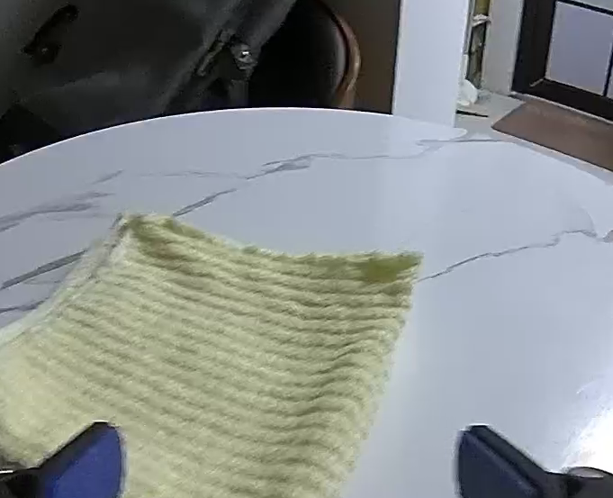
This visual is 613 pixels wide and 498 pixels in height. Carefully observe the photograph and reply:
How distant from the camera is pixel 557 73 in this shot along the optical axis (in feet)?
8.154

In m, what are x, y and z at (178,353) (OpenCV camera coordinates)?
(-0.055, 0.045, 0.282)

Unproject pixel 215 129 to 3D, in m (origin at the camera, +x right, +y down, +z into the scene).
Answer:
(-0.071, -0.094, 0.515)

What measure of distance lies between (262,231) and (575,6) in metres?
2.381

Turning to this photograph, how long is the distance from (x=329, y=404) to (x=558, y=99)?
2564mm

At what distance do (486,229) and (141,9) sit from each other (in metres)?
0.605

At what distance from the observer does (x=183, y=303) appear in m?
0.311

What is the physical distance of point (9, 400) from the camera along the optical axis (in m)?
0.239

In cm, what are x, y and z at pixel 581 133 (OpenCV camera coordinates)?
(101.7, -43.4, 231.0)

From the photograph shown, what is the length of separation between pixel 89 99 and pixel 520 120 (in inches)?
76.47

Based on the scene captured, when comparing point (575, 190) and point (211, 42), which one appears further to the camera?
point (211, 42)

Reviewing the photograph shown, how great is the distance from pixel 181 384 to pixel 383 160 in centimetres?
26.5

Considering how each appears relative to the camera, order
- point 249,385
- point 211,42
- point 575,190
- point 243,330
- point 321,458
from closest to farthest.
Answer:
point 321,458
point 249,385
point 243,330
point 575,190
point 211,42

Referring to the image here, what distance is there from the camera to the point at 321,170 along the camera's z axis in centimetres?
46.1

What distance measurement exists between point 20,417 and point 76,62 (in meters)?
0.707

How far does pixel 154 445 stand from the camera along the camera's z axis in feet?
0.782

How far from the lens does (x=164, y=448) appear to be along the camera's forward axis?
238 millimetres

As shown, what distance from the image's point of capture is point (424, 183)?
0.452 m

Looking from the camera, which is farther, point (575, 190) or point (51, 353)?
point (575, 190)

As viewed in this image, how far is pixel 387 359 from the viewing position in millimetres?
276

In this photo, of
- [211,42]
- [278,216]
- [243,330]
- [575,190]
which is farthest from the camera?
[211,42]

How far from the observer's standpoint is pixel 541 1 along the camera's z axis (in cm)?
235.4

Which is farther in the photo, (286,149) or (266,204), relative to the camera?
(286,149)
